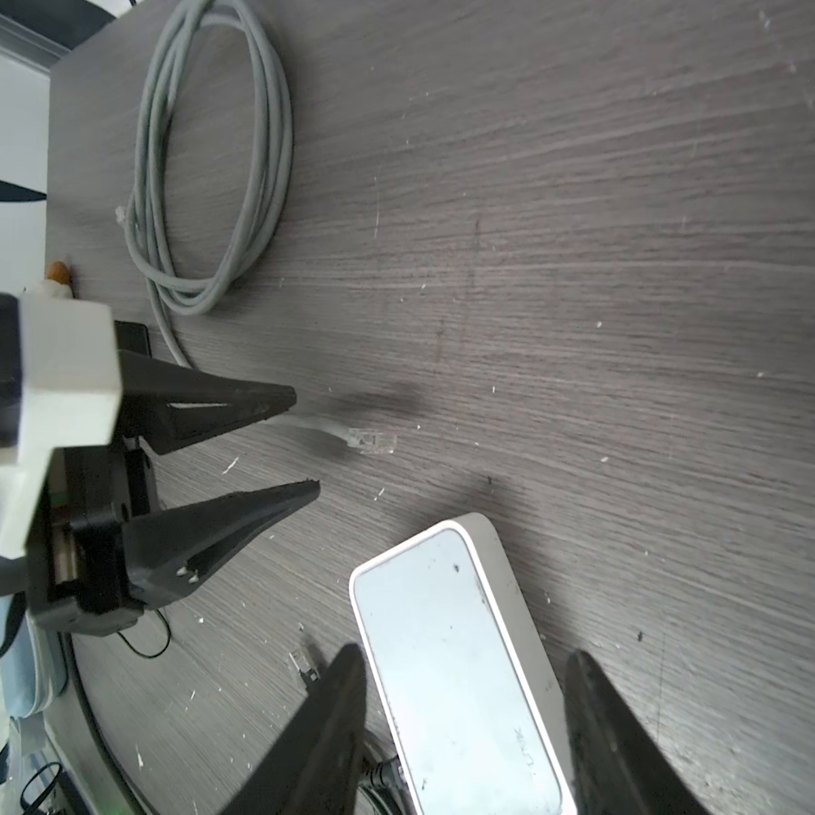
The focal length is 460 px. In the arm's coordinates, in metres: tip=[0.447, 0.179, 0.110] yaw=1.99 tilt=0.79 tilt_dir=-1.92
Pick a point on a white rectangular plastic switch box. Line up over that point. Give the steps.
White rectangular plastic switch box: pixel (463, 674)
Where the gripper would land: (607, 568)
Gap right in the image ≈ -0.049 m
Gap up in the image ≈ -0.041 m
Image right, in the arm's axes = (cos(yaw), sin(yaw)) = (cos(1.99), sin(1.99)) = (-0.407, 0.913)
Image up, in the arm's axes = (-sin(yaw), cos(yaw)) = (-0.913, -0.407)
Move = gap right × image right + gap up × image up = -0.049 × (-0.407, 0.913) + (-0.041) × (-0.913, -0.407) = (0.057, -0.028) m
Goal = tip + move = (0.447, 0.179) + (0.057, -0.028) = (0.504, 0.151) m
Distance to move = √(0.057² + (-0.028)²) = 0.064 m
Lined up before moving (within 0.02 m)? 0.064 ≥ 0.02, so no
